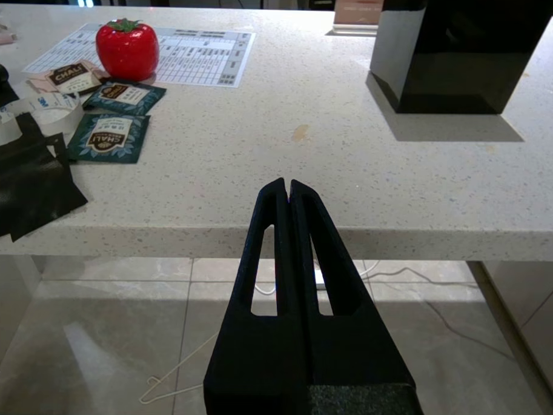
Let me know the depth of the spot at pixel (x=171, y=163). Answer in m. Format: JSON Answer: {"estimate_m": 0.376}
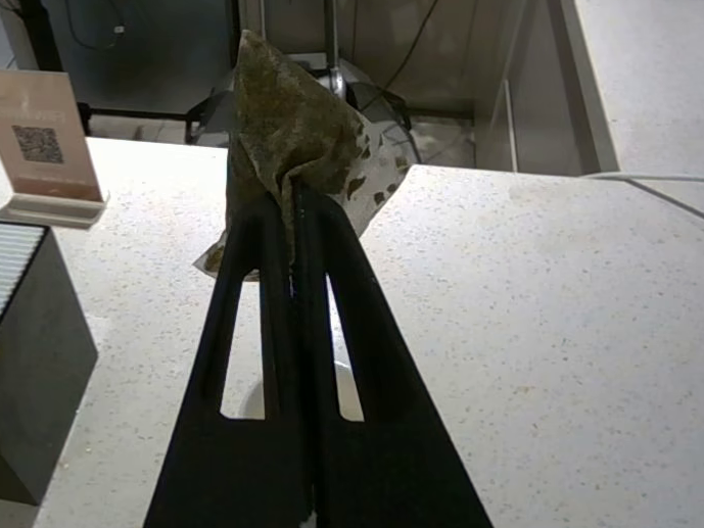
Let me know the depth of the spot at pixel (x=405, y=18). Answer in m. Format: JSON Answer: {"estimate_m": 1.646}
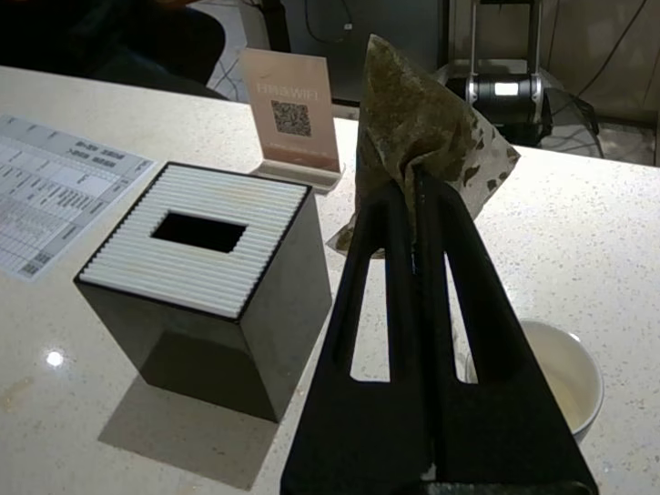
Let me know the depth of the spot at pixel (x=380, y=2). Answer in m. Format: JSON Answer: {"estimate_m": 1.660}
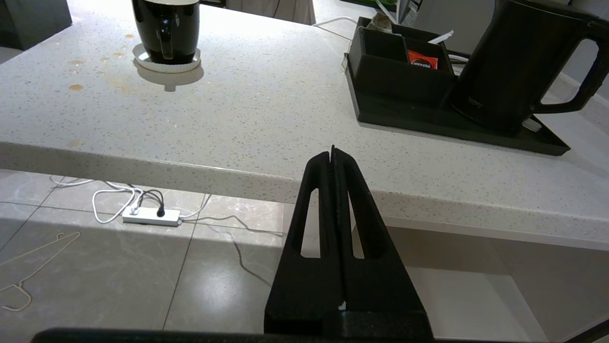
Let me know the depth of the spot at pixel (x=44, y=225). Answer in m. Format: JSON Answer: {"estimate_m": 1.221}
